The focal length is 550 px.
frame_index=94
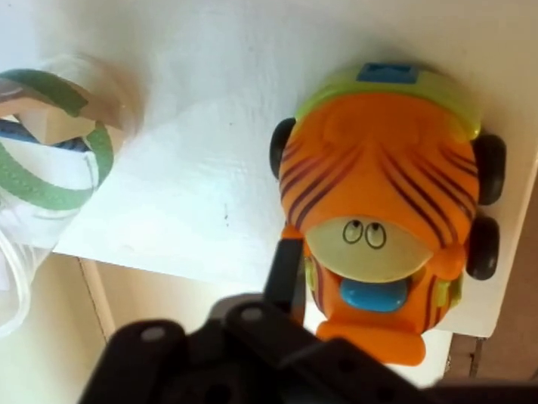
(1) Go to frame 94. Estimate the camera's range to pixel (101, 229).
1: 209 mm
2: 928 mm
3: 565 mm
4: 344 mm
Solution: 4
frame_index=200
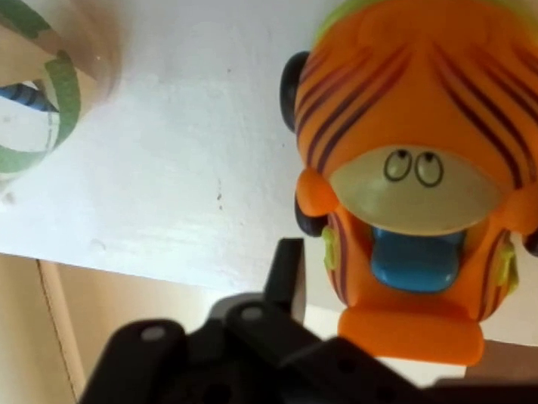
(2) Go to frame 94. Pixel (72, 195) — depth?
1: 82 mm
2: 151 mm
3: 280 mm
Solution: 3
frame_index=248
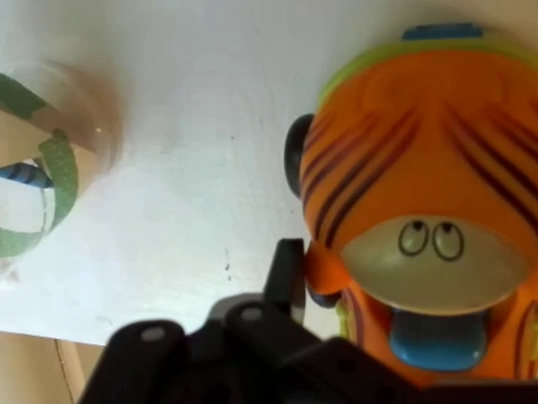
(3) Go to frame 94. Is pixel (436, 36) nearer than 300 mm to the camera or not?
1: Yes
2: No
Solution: 1
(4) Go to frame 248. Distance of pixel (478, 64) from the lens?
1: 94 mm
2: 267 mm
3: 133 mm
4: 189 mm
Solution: 3
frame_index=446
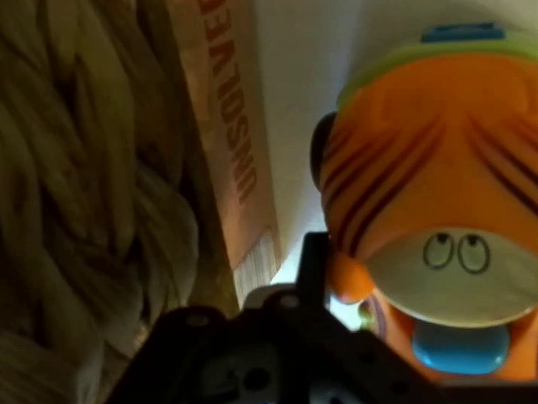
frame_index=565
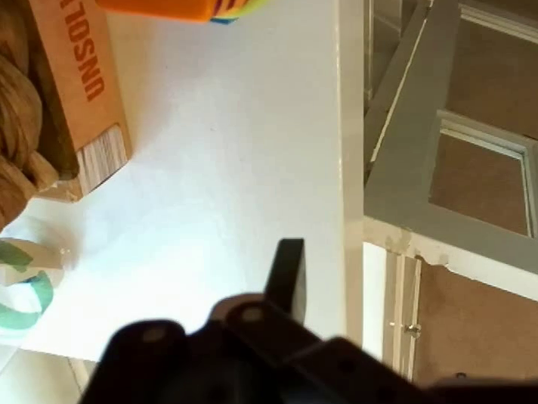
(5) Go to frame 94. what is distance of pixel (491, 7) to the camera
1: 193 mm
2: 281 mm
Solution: 1
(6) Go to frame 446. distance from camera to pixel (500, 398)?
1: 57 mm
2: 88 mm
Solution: 2
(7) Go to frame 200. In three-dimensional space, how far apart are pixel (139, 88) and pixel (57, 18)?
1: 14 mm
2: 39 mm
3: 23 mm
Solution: 2
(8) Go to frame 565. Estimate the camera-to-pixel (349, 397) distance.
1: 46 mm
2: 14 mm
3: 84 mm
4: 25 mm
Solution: 3
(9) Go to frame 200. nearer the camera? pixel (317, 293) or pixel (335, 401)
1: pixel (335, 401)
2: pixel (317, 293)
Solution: 1
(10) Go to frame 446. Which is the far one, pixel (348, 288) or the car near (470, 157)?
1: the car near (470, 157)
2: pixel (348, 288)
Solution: 2
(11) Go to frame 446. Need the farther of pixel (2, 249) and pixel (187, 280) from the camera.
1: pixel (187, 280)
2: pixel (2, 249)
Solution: 1
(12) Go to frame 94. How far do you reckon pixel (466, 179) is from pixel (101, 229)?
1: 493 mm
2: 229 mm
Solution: 2
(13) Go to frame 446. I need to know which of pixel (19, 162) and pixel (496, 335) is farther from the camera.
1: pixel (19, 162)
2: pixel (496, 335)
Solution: 2
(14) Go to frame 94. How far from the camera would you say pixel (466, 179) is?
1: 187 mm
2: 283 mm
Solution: 1
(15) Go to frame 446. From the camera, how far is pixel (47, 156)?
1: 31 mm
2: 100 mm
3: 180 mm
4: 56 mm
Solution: 2
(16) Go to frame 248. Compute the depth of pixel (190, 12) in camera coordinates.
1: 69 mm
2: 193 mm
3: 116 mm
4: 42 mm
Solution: 2
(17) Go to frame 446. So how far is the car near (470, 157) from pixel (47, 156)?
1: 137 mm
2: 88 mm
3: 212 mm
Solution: 2
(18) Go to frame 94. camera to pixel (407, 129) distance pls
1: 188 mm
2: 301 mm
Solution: 1
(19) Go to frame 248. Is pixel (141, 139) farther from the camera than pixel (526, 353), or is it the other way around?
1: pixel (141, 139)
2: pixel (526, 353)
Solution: 1
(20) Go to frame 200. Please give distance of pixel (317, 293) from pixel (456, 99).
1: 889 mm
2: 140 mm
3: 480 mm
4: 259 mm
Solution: 2
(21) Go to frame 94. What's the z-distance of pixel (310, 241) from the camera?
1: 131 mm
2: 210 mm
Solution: 2
